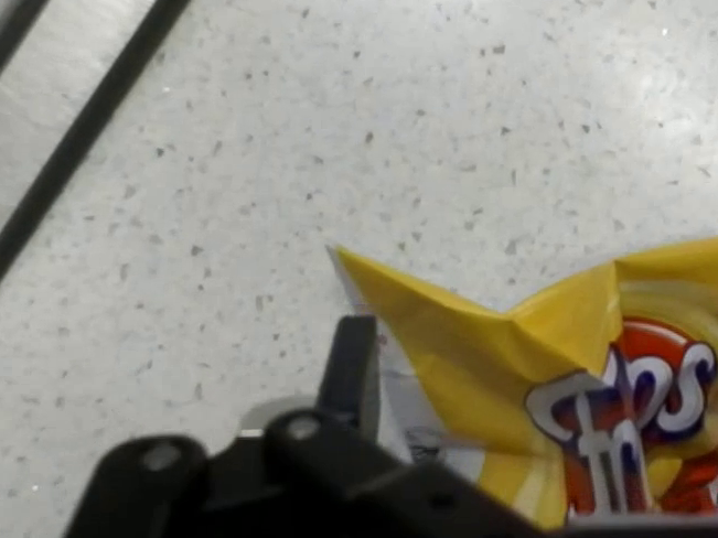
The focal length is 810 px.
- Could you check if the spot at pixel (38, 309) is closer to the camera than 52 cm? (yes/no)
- Yes.
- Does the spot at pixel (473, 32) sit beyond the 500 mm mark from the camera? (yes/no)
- No.
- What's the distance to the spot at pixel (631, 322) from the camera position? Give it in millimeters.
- ~176 mm.
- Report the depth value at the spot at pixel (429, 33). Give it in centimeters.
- ~21.8 cm.
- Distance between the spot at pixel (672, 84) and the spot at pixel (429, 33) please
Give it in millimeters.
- ~68 mm.
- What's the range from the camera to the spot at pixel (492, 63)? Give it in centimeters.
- ~21.7 cm.
